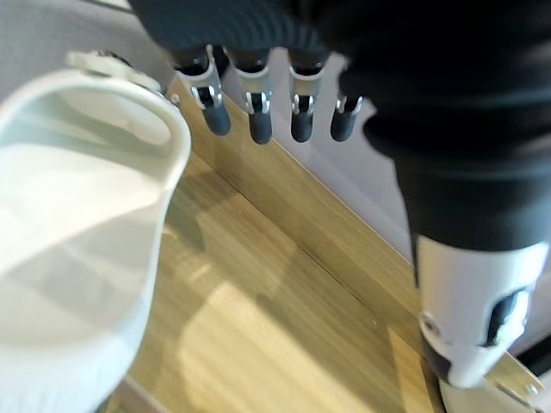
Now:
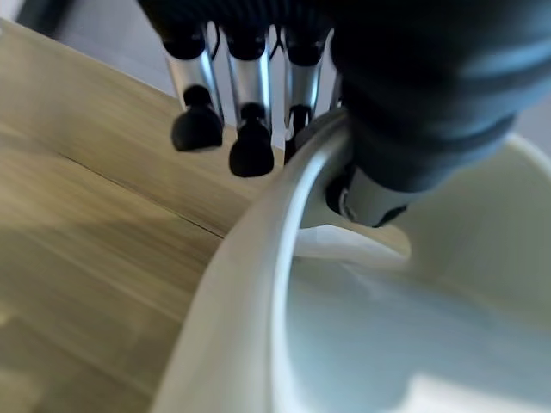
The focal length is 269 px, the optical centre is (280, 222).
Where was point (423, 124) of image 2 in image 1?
on the gripper
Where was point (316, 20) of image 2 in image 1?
on the gripper
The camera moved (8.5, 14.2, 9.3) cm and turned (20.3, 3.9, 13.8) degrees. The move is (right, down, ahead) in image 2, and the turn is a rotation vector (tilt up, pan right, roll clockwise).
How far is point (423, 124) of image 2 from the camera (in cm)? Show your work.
Same point in image 1: it moves with the camera, so can't triangulate
Estimated depth ≈ 5.6 cm
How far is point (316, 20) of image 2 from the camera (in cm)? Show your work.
Same point in image 1: it moves with the camera, so can't triangulate
Estimated depth ≈ 9.2 cm
